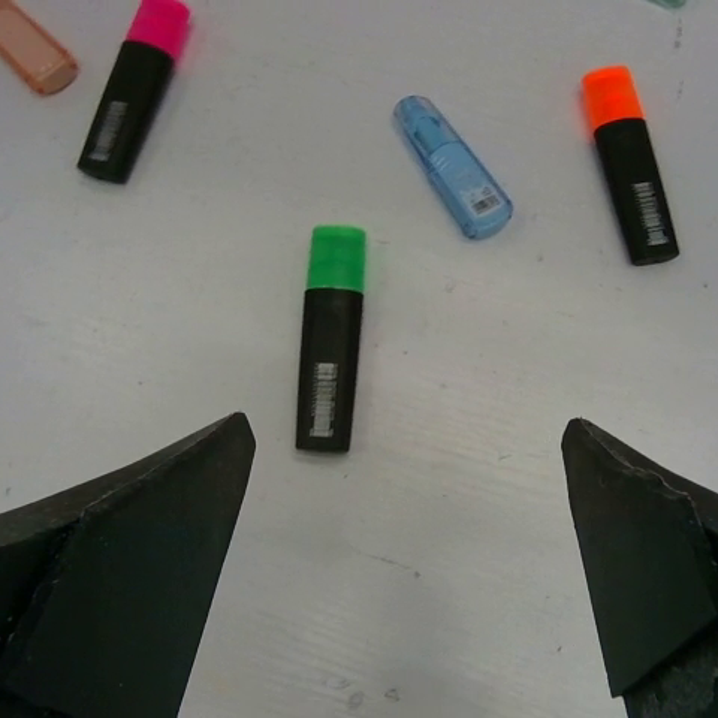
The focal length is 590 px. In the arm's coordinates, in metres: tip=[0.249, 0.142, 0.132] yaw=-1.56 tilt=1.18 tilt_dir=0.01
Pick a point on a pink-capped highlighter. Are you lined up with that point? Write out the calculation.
Pink-capped highlighter: at (132, 90)
Where the gripper would land if it went straight down: (417, 479)
Offset right in the picture ~ -0.146 m
Offset up in the picture ~ 0.190 m
Picture right, in the arm's axes = (cos(yaw), sin(yaw)) = (cos(-1.56), sin(-1.56)) = (0.011, -1.000)
Picture up, in the arm's axes = (-sin(yaw), cos(yaw)) = (1.000, 0.011)
Move = offset right * picture right + offset up * picture up = -0.146 * (0.011, -1.000) + 0.190 * (1.000, 0.011) = (0.188, 0.148) m
Goal = tip + move = (0.249, 0.142) + (0.188, 0.148) = (0.437, 0.290) m
Distance to move = sqrt(0.188**2 + 0.148**2) = 0.239 m
Lined up (within 0.02 m)? 0.239 >= 0.02, so no
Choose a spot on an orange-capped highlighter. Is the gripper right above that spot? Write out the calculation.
Orange-capped highlighter: at (630, 165)
Where the gripper would land if it went straight down: (417, 479)
Offset right in the picture ~ 0.103 m
Offset up in the picture ~ 0.150 m
Picture right, in the arm's axes = (cos(yaw), sin(yaw)) = (cos(-1.56), sin(-1.56)) = (0.011, -1.000)
Picture up, in the arm's axes = (-sin(yaw), cos(yaw)) = (1.000, 0.011)
Move = offset right * picture right + offset up * picture up = 0.103 * (0.011, -1.000) + 0.150 * (1.000, 0.011) = (0.151, -0.101) m
Goal = tip + move = (0.249, 0.142) + (0.151, -0.101) = (0.400, 0.041) m
Distance to move = sqrt(0.151**2 + (-0.101)**2) = 0.182 m
Lined up (within 0.02 m)? 0.182 >= 0.02, so no
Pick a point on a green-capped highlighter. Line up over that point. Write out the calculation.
Green-capped highlighter: at (326, 337)
Where the gripper would land if it went straight down: (417, 479)
Offset right in the picture ~ -0.040 m
Offset up in the picture ~ 0.060 m
Picture right, in the arm's axes = (cos(yaw), sin(yaw)) = (cos(-1.56), sin(-1.56)) = (0.011, -1.000)
Picture up, in the arm's axes = (-sin(yaw), cos(yaw)) = (1.000, 0.011)
Move = offset right * picture right + offset up * picture up = -0.040 * (0.011, -1.000) + 0.060 * (1.000, 0.011) = (0.060, 0.041) m
Goal = tip + move = (0.249, 0.142) + (0.060, 0.041) = (0.309, 0.183) m
Distance to move = sqrt(0.060**2 + 0.041**2) = 0.073 m
Lined up before moving (within 0.02 m)? 0.073 >= 0.02, so no
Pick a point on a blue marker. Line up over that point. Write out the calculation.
Blue marker: at (453, 165)
Where the gripper would land if it went straight down: (417, 479)
Offset right in the picture ~ 0.017 m
Offset up in the picture ~ 0.149 m
Picture right, in the arm's axes = (cos(yaw), sin(yaw)) = (cos(-1.56), sin(-1.56)) = (0.011, -1.000)
Picture up, in the arm's axes = (-sin(yaw), cos(yaw)) = (1.000, 0.011)
Move = offset right * picture right + offset up * picture up = 0.017 * (0.011, -1.000) + 0.149 * (1.000, 0.011) = (0.149, -0.015) m
Goal = tip + move = (0.249, 0.142) + (0.149, -0.015) = (0.398, 0.127) m
Distance to move = sqrt(0.149**2 + (-0.015)**2) = 0.150 m
Lined up before moving (within 0.02 m)? 0.150 >= 0.02, so no
